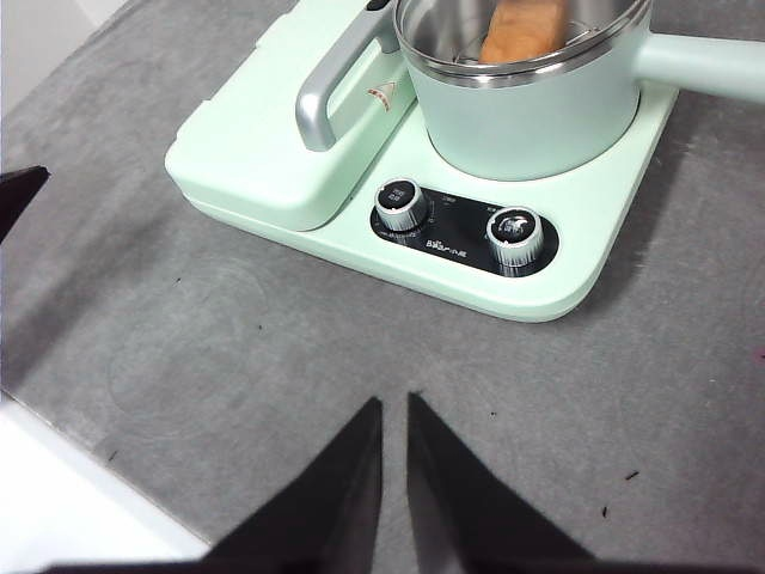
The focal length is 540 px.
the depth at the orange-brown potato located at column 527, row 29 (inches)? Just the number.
13.0
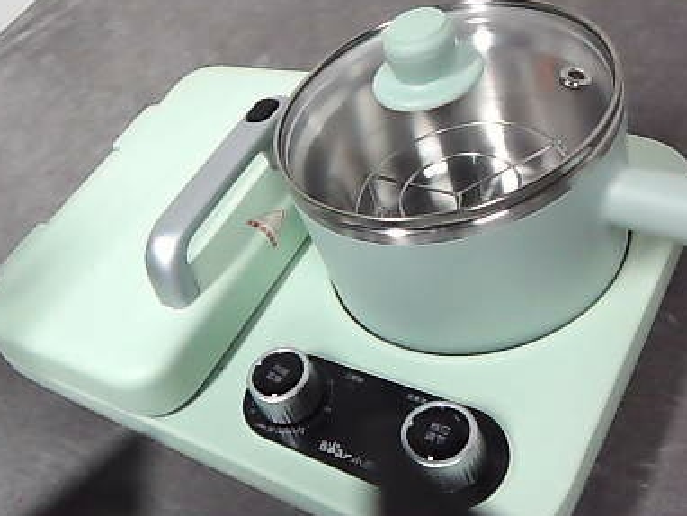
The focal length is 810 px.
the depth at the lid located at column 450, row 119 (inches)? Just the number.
14.1
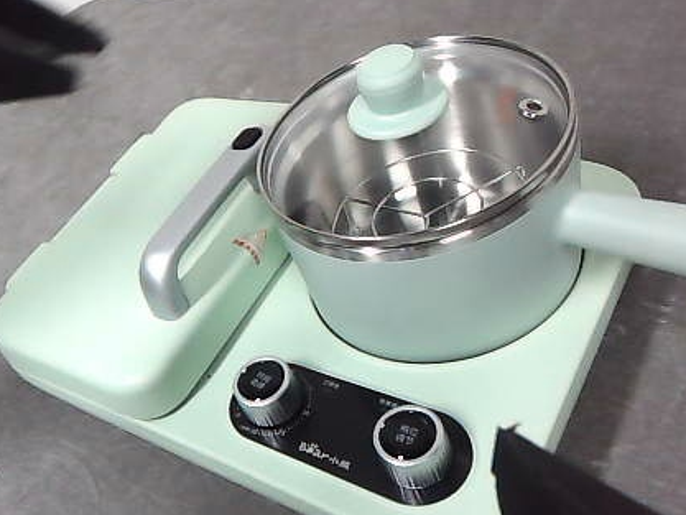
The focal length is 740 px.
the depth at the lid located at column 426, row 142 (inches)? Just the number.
14.0
